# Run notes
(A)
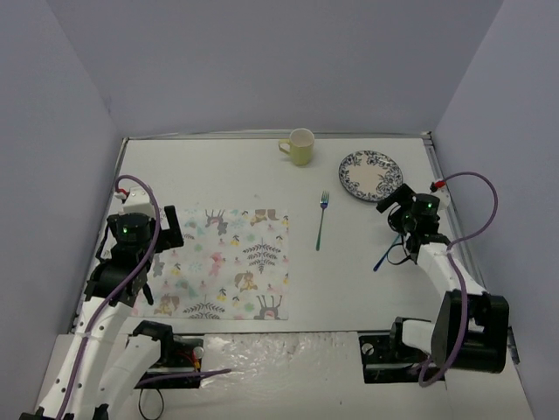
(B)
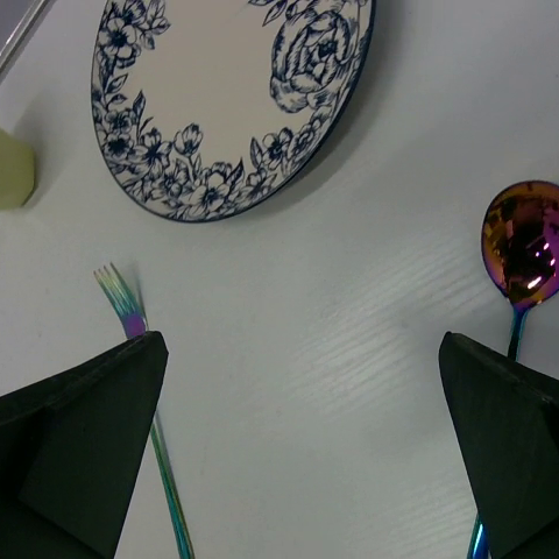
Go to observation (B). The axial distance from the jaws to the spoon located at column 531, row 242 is two inches.
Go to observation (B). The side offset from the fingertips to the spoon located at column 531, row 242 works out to four inches to the right.
